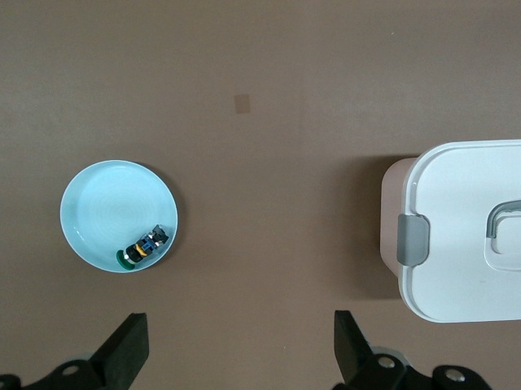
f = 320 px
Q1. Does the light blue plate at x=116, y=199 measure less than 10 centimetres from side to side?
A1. No.

